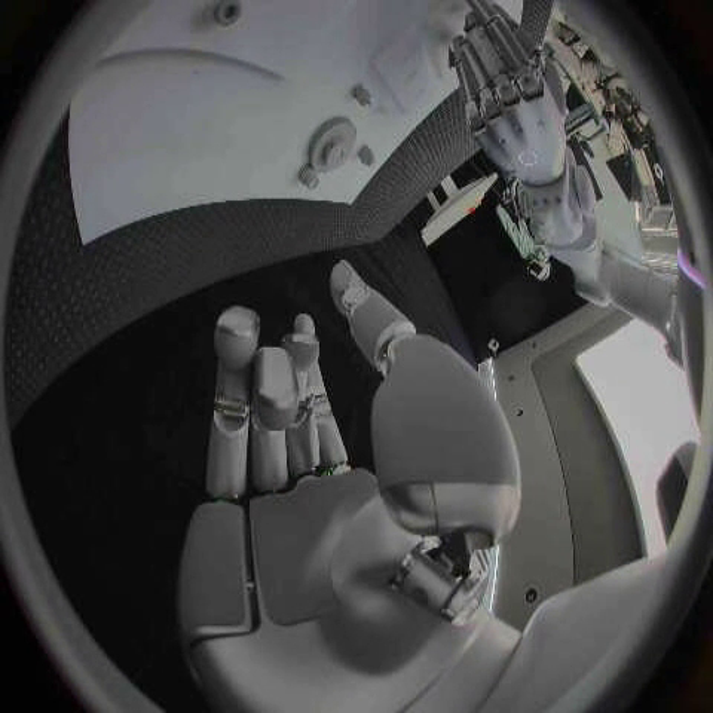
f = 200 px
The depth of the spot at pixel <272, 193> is 20 cm.
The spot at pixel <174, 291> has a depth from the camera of 19 cm.
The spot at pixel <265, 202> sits 20 cm from the camera.
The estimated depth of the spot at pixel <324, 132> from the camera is 16 cm.
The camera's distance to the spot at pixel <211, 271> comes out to 23 cm.
